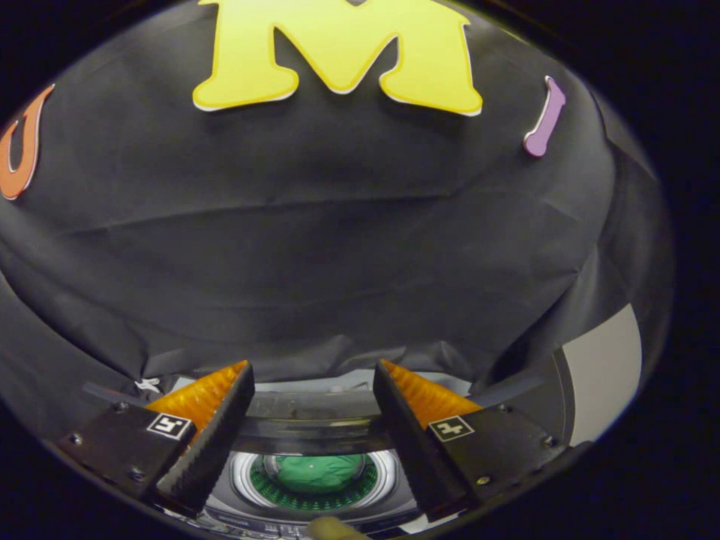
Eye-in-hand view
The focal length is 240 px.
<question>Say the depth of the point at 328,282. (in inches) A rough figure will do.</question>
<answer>19 in</answer>
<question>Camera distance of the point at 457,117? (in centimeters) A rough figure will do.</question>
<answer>26 cm</answer>
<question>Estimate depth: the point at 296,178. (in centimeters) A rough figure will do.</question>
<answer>29 cm</answer>
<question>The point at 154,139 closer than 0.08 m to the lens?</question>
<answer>no</answer>
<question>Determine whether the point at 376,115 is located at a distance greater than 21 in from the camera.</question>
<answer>no</answer>
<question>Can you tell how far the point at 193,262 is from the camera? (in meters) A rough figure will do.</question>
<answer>0.36 m</answer>
